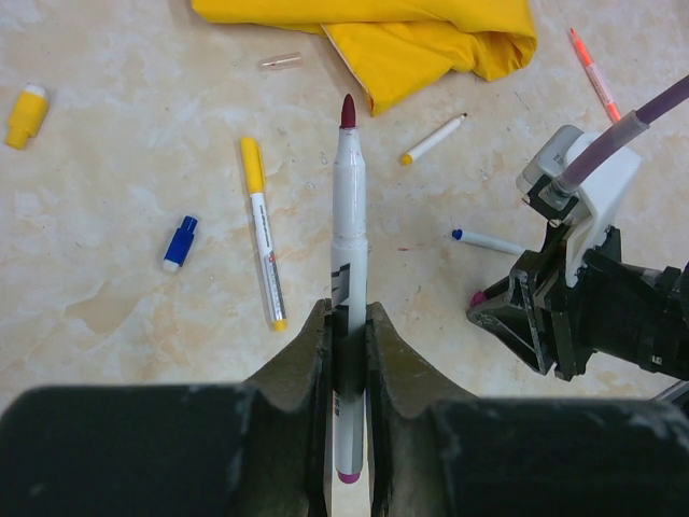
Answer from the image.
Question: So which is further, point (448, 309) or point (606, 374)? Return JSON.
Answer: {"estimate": "point (606, 374)"}

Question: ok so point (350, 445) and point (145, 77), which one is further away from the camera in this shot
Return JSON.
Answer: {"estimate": "point (145, 77)"}

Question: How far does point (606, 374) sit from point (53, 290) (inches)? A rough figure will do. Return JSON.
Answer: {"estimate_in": 19}

